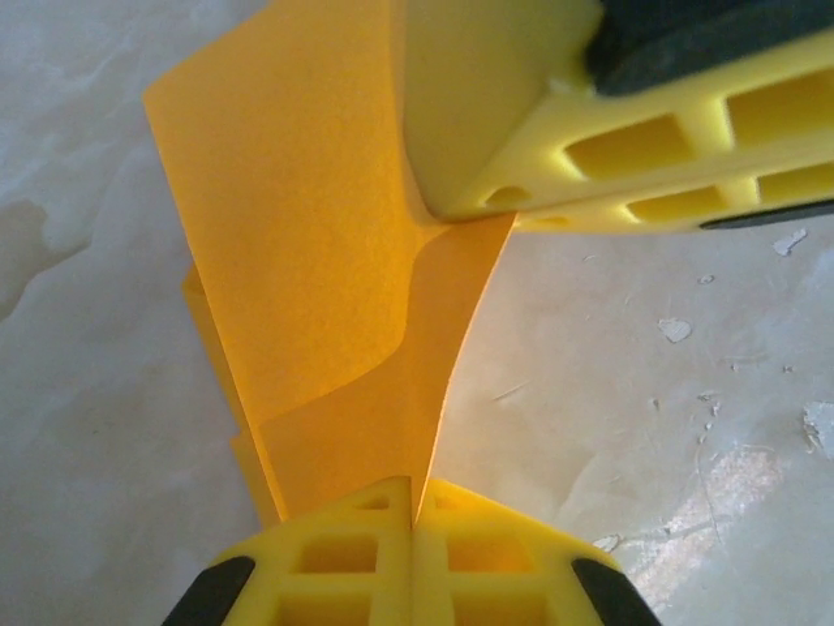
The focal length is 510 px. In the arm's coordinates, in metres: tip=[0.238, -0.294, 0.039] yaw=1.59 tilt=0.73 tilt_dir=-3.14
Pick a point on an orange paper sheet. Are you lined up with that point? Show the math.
Orange paper sheet: at (340, 296)
Going straight down, the gripper lands at: (410, 496)
Error right in the picture: about -0.018 m
Error up in the picture: about 0.047 m
Picture right, in the arm's axes = (cos(yaw), sin(yaw)) = (cos(1.59), sin(1.59)) = (-0.019, 1.000)
Picture up, in the arm's axes = (-sin(yaw), cos(yaw)) = (-1.000, -0.019)
Move = error right * picture right + error up * picture up = -0.018 * (-0.019, 1.000) + 0.047 * (-1.000, -0.019) = (-0.047, -0.019) m
New position = tip + move = (0.238, -0.294) + (-0.047, -0.019) = (0.191, -0.313) m
Distance to move = sqrt((-0.047)^2 + (-0.019)^2) = 0.051 m
Lined up (within 0.02 m)? 0.051 >= 0.02, so no
